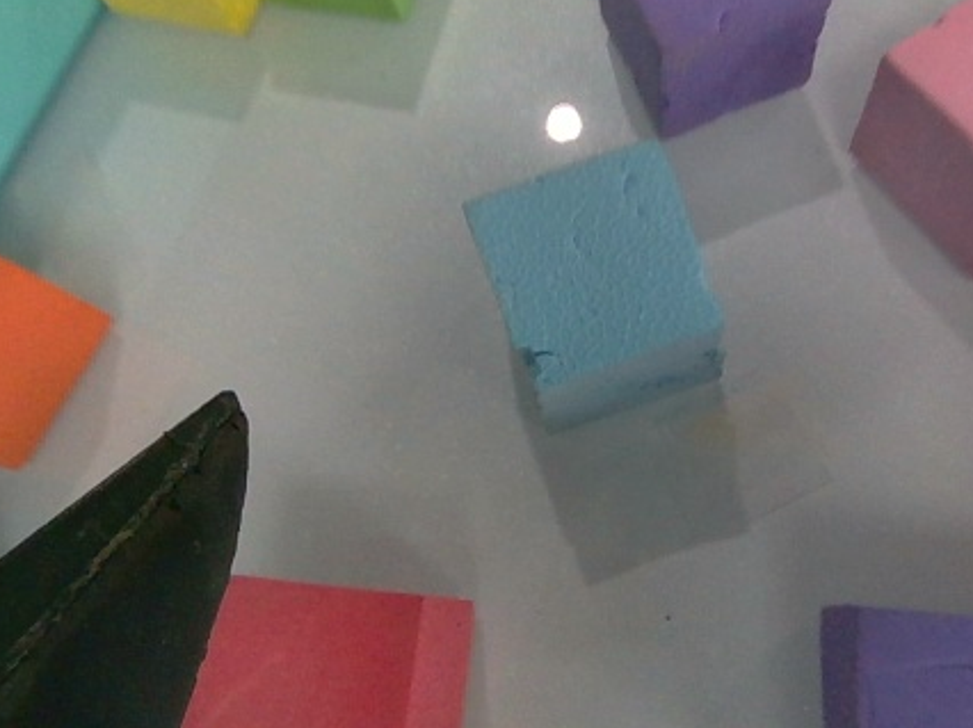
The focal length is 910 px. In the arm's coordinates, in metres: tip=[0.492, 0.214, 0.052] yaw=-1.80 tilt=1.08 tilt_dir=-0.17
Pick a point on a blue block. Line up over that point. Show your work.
Blue block: pixel (590, 254)
Going straight down, the gripper lands at: (640, 651)
Gap right in the picture ≈ -0.010 m
Gap up in the picture ≈ 0.089 m
Picture right, in the arm's axes = (cos(yaw), sin(yaw)) = (cos(-1.80), sin(-1.80)) = (-0.227, -0.974)
Picture up, in the arm's axes = (-sin(yaw), cos(yaw)) = (0.974, -0.227)
Move = gap right × picture right + gap up × picture up = -0.010 × (-0.227, -0.974) + 0.089 × (0.974, -0.227) = (0.089, -0.010) m
New position = tip + move = (0.492, 0.214) + (0.089, -0.010) = (0.581, 0.204) m
Length of the move = √(0.089² + (-0.010)²) = 0.090 m
Already lined up (within 0.02 m)? 0.090 ≥ 0.02, so no
